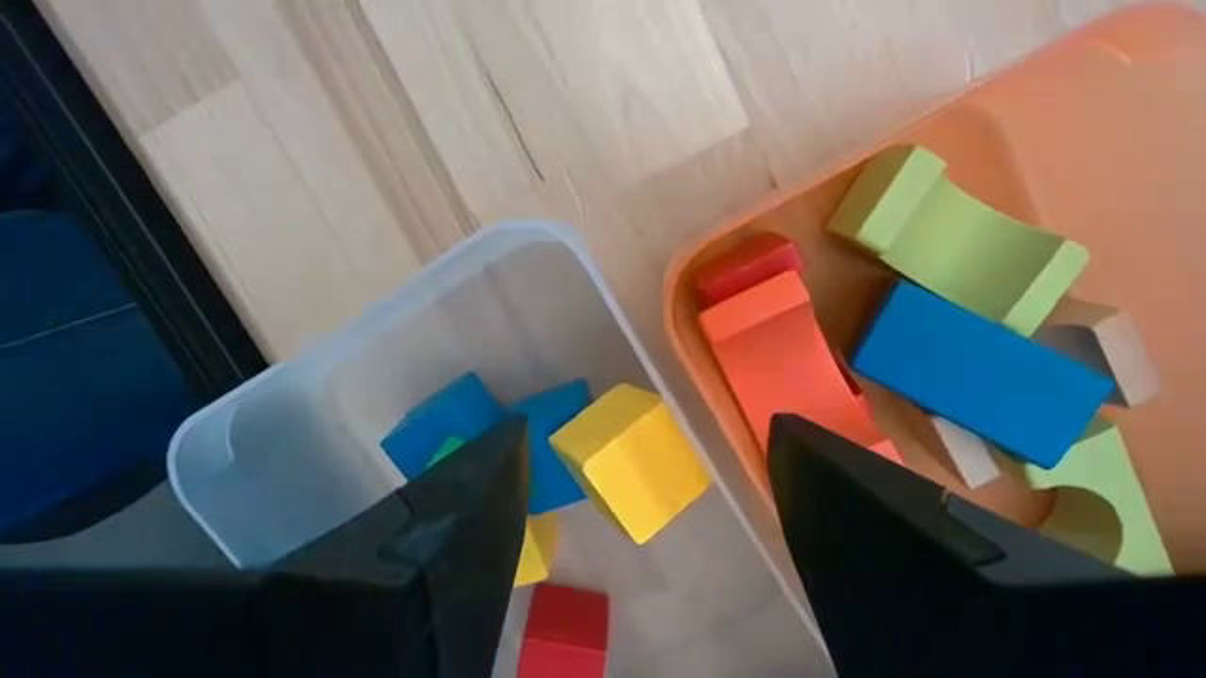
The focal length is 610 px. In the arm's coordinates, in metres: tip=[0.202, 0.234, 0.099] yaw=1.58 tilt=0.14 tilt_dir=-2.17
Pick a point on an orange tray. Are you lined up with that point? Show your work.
Orange tray: pixel (1112, 57)
Spot straight below the gripper: (670, 308)
Offset right in the picture ≈ 0.132 m
Offset up in the picture ≈ 0.080 m
Picture right, in the arm's axes = (cos(yaw), sin(yaw)) = (cos(1.58), sin(1.58)) = (-0.009, 1.000)
Picture up, in the arm's axes = (-sin(yaw), cos(yaw)) = (-1.000, -0.009)
Move = offset right × picture right + offset up × picture up = 0.132 × (-0.009, 1.000) + 0.080 × (-1.000, -0.009) = (-0.081, 0.131) m
New position = tip + move = (0.202, 0.234) + (-0.081, 0.131) = (0.121, 0.365) m
Length of the move = √((-0.081)² + 0.131²) = 0.154 m
Lined up (within 0.02 m)? 0.154 ≥ 0.02, so no
